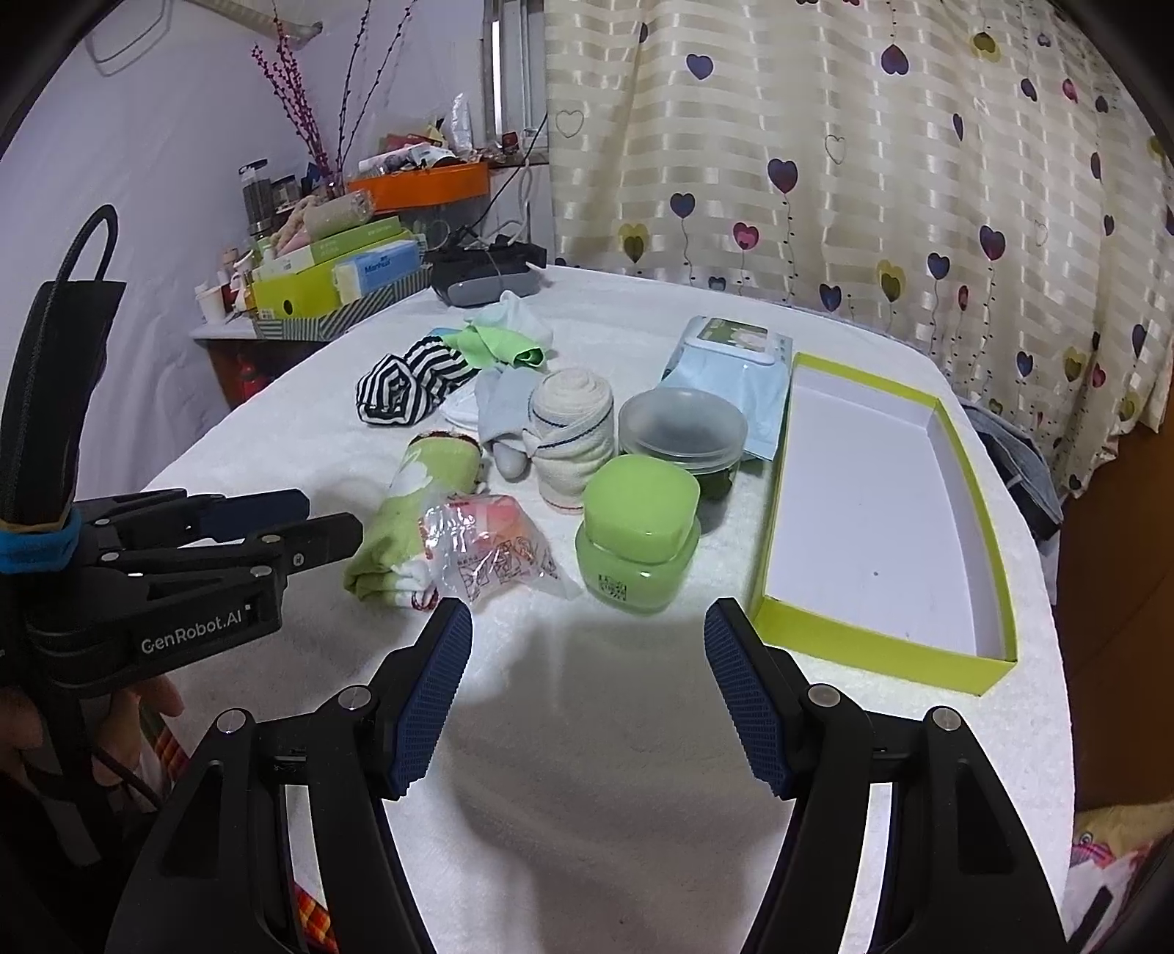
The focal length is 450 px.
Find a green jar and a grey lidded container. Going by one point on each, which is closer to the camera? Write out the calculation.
Green jar: pixel (634, 543), depth ≈ 17.9 cm
Grey lidded container: pixel (682, 434), depth ≈ 22.3 cm
Depths: 17.9 < 22.3
Closer: green jar
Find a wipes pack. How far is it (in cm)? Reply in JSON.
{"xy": [726, 352], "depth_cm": 27.3}
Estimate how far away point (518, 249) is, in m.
0.554
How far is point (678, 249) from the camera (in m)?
0.690
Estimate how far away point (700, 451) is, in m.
0.210
